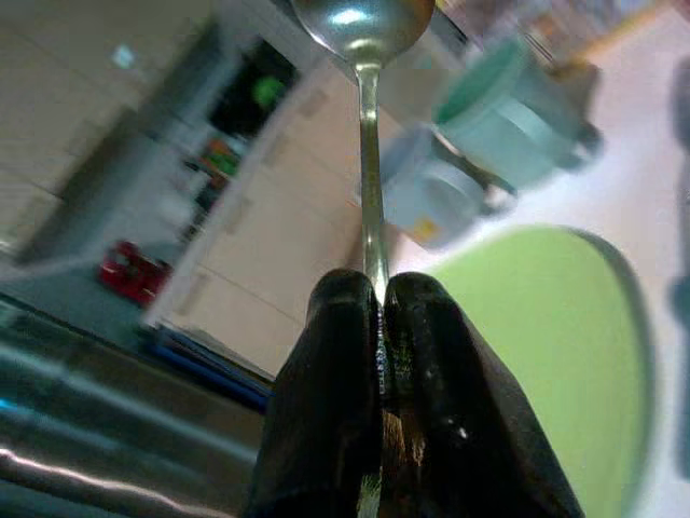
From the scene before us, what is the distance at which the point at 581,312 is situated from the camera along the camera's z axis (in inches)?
8.58

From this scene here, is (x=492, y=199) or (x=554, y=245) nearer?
(x=554, y=245)

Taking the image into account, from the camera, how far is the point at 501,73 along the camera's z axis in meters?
0.294

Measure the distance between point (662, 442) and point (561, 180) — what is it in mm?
186

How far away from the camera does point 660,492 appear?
0.162 m

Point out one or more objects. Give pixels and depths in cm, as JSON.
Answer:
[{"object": "silver spoon", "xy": [367, 162], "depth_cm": 12.7}]

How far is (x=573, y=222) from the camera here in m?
0.273

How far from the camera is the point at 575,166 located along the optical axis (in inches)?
11.84

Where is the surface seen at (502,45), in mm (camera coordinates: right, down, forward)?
(121, -160, 334)

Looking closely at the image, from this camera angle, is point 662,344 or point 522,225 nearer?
point 662,344

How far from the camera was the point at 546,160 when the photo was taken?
29.3cm

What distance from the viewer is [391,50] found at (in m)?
0.135

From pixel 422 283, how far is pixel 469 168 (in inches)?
10.40

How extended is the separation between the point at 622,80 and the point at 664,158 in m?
0.097

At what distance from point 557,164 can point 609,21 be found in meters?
0.125

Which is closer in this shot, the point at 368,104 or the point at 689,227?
the point at 368,104

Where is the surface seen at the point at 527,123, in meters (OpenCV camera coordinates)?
(0.121, -0.087, 0.288)

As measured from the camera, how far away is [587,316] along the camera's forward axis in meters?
0.215
